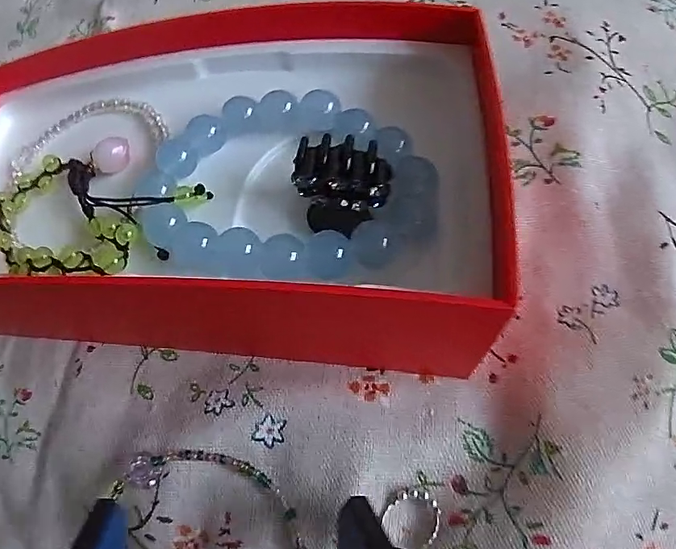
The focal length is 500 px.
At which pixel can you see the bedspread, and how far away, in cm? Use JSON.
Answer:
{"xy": [636, 461], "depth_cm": 11.6}

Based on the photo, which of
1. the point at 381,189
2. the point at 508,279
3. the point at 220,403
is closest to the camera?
the point at 508,279

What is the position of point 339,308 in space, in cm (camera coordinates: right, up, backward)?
(0.0, -0.7, -10.1)

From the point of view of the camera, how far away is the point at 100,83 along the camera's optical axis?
0.498ft

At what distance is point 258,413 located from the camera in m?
0.137

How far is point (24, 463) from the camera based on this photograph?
0.454 feet

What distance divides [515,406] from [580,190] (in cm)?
7.8

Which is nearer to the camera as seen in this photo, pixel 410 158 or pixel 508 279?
pixel 508 279

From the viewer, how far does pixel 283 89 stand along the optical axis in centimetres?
14.2

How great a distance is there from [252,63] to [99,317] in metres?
0.090

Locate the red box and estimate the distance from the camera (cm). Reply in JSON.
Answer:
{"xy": [200, 312], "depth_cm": 11.3}

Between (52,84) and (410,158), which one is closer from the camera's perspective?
(410,158)

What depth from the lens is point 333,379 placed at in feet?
0.461

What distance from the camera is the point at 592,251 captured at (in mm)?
147

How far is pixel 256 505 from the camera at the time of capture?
0.126m

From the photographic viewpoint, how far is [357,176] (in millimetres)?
113

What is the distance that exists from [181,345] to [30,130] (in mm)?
102

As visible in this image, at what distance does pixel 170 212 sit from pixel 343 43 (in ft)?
0.242

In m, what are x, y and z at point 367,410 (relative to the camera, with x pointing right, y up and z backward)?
(0.009, -0.038, -0.136)
